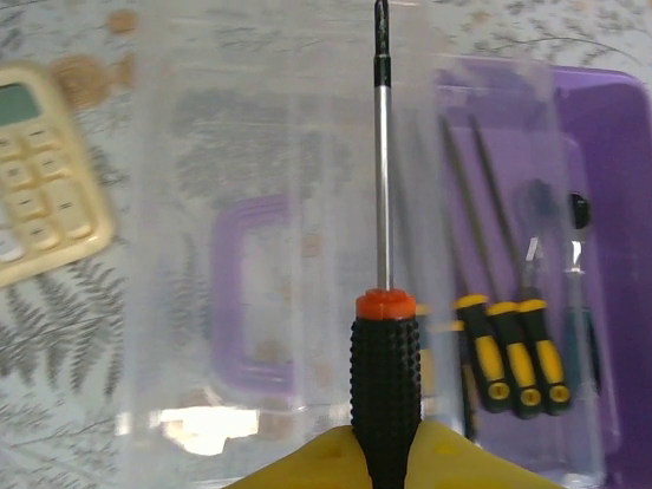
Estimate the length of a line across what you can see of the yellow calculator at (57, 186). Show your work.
Real size ≈ 11.5 cm
Opposite edges: (57, 85), (57, 266)
Size in the image = 266 − 85 = 181 px
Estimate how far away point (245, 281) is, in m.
0.300
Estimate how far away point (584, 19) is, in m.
0.398
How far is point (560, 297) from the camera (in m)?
0.342
